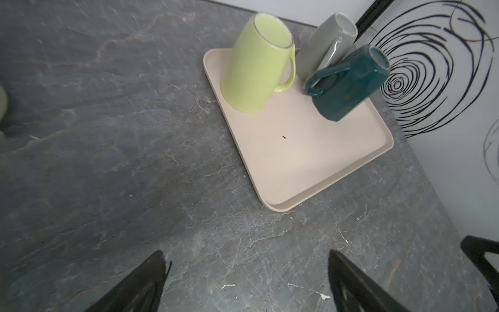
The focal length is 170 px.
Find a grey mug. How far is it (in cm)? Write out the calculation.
Pixel: (323, 40)
Opposite edges: (312, 34), (337, 61)
Apparent size = √((337 − 312)² + (61 − 34)²) = 37 px
Physical size ≈ 6.9 cm
Distance from the camera = focal length × physical size / apparent size = 170 × 6.9 / 37 = 31.7 cm
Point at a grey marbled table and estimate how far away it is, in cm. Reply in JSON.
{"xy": [107, 162], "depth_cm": 19.3}
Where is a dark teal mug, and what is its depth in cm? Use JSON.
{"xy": [348, 84], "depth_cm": 30.0}
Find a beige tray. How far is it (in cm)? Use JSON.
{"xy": [310, 162], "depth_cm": 30.1}
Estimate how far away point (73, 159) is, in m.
0.182
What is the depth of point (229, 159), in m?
0.249
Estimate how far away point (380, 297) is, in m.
0.062
